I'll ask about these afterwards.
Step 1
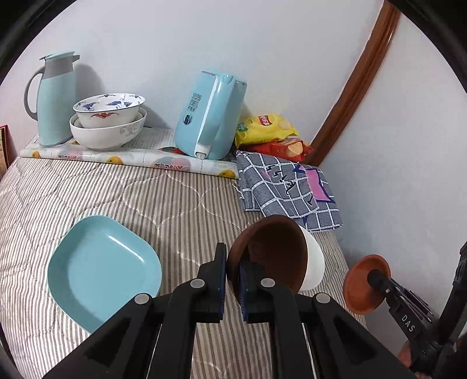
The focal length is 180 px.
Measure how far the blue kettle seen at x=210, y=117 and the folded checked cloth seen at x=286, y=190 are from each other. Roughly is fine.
23 cm.
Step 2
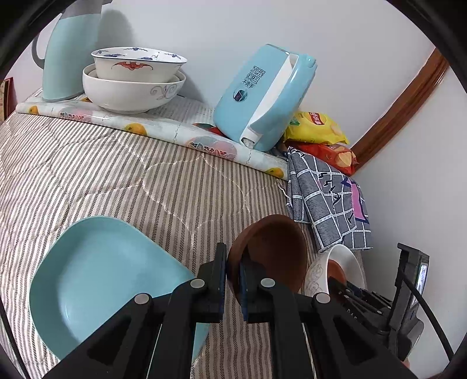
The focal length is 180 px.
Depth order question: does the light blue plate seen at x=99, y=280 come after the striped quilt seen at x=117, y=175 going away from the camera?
No.
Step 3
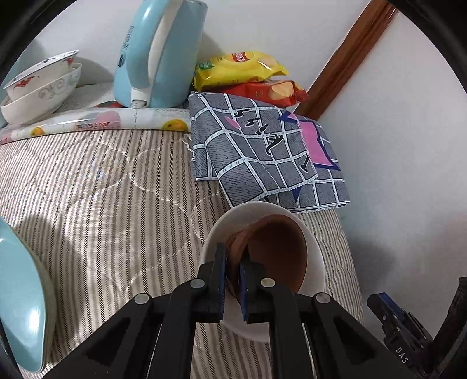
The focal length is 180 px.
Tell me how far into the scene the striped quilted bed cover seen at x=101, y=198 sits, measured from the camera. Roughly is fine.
16 cm.
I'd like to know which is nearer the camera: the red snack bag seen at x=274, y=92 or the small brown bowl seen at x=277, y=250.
The small brown bowl.
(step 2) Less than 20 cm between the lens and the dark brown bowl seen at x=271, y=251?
Yes.
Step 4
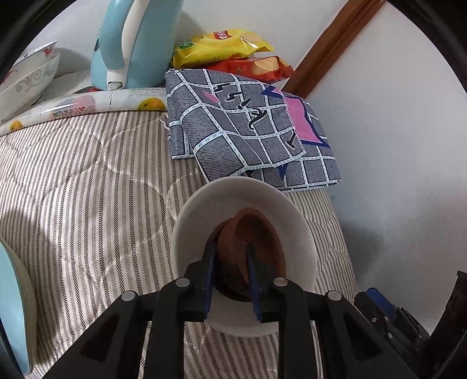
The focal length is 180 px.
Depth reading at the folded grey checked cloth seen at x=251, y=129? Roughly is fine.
22 cm.
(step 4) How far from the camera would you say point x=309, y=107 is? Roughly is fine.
29 cm.
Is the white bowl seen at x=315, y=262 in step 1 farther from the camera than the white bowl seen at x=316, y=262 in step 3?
Yes.
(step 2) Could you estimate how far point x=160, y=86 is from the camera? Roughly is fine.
20 cm.
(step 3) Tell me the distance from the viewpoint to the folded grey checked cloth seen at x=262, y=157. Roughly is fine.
23 cm.
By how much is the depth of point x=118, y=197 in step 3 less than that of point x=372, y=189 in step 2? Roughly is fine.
29 cm.
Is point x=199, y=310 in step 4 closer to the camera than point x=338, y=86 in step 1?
Yes.
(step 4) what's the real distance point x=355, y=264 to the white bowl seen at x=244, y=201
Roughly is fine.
38 cm.
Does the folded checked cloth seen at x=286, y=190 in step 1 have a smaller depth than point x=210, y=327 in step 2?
No.
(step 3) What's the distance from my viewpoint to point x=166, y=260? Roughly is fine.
16 cm.
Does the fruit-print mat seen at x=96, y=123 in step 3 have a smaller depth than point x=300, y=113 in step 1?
Yes.
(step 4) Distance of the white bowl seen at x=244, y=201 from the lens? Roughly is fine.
16 cm.
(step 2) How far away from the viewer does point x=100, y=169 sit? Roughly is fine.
18 cm.
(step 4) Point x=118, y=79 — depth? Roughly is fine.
17 cm.
